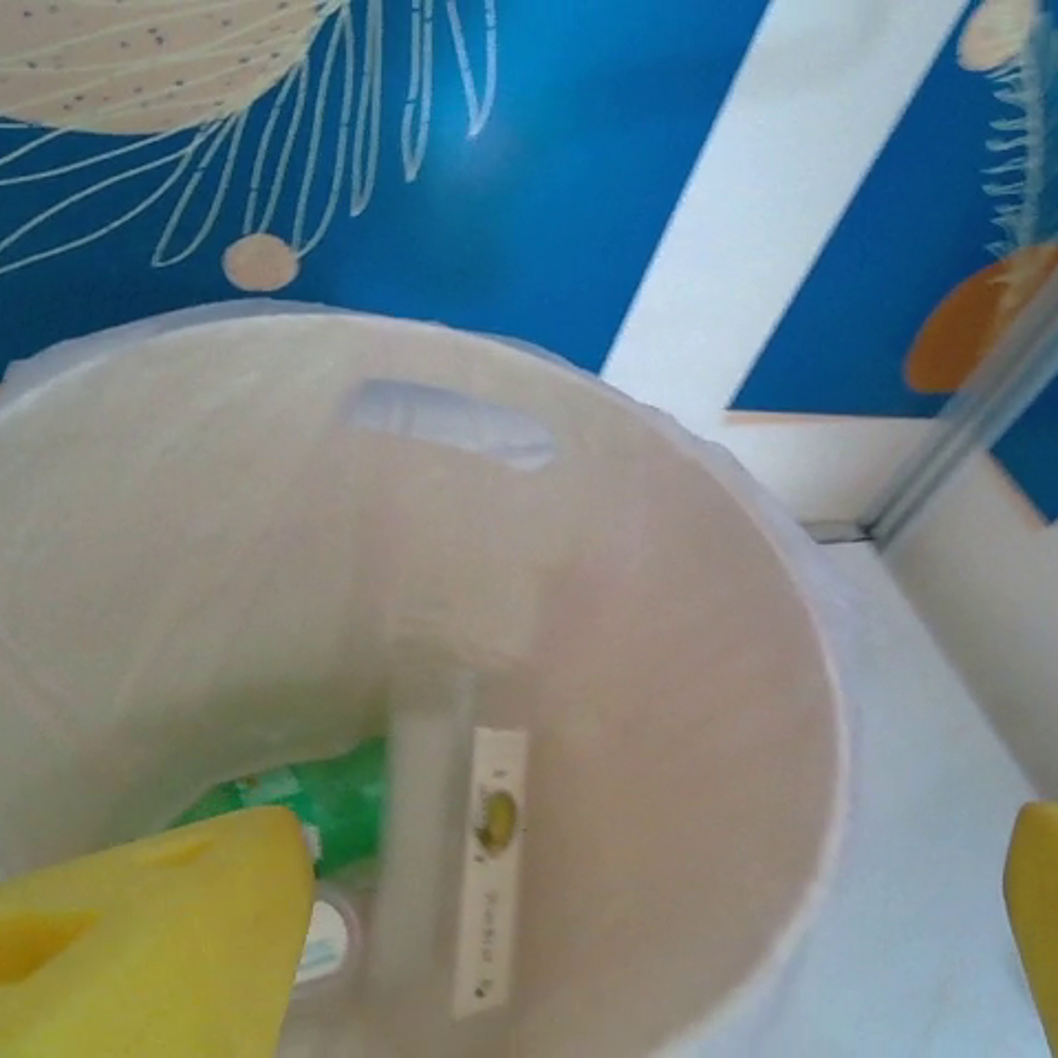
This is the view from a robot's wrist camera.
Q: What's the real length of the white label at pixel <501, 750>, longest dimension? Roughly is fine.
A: About 12 centimeters.
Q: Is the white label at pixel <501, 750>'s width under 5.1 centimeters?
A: Yes.
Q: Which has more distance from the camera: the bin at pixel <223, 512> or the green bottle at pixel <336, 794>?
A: The green bottle.
